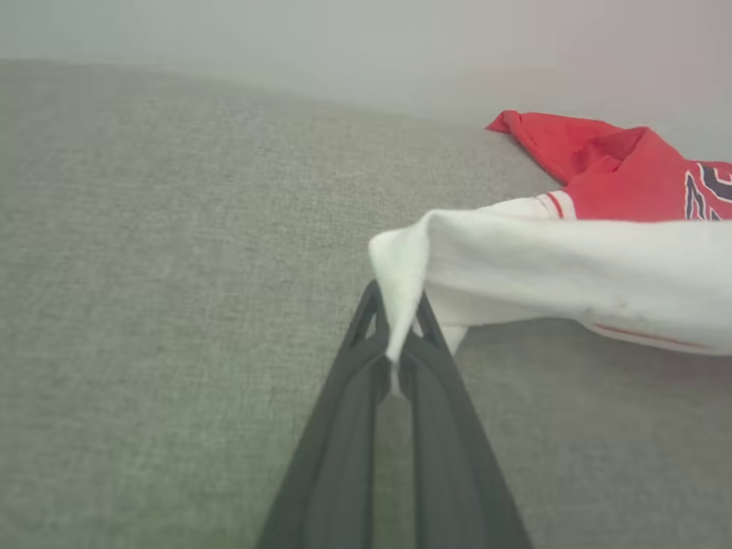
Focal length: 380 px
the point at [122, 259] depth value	6.6 inches.
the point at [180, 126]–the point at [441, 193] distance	6.5 inches.
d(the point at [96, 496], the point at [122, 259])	3.7 inches.
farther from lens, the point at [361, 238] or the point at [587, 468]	The point at [361, 238].
